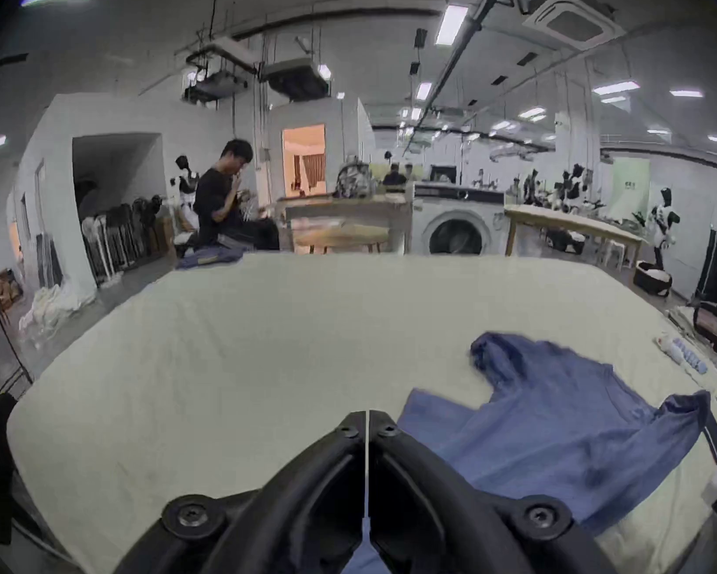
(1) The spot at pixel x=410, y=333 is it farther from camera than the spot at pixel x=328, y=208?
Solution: no
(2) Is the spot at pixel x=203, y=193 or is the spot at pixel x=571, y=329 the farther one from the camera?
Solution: the spot at pixel x=203, y=193
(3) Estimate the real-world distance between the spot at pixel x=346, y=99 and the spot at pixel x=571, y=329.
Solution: 22.2 feet
